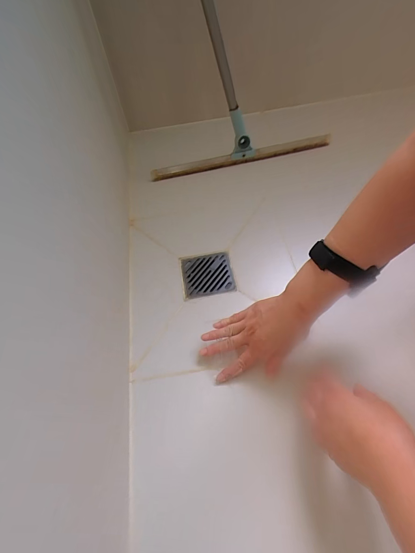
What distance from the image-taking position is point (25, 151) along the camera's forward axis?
5.571 feet

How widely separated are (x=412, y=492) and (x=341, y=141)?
1035mm

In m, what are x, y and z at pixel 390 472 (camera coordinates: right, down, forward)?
(0.149, 0.159, 0.224)

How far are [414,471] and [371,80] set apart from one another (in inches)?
37.65

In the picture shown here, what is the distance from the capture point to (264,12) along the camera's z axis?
39.8 cm

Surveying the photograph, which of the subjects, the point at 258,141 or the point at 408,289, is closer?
the point at 408,289

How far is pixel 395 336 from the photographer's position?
0.540 m

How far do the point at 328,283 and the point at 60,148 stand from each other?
1.003 meters

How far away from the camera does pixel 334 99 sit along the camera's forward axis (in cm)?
88.7

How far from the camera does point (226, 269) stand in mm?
556

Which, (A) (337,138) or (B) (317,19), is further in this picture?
(A) (337,138)

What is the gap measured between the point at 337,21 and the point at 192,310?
1.965 ft

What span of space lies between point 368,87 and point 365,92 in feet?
0.077

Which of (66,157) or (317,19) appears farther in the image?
(66,157)

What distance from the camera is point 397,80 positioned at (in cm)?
81.0

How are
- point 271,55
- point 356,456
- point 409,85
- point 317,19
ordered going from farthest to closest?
point 409,85, point 271,55, point 317,19, point 356,456

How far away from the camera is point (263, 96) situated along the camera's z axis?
798 mm

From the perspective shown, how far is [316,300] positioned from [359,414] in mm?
126

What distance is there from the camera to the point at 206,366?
438 millimetres

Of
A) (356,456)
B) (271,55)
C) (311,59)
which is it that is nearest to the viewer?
(356,456)

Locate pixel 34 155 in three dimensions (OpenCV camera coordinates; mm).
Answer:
(-1007, -708, 1606)

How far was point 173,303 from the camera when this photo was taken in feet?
1.722

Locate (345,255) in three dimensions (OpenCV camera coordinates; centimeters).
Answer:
(15.8, -2.4, 31.6)
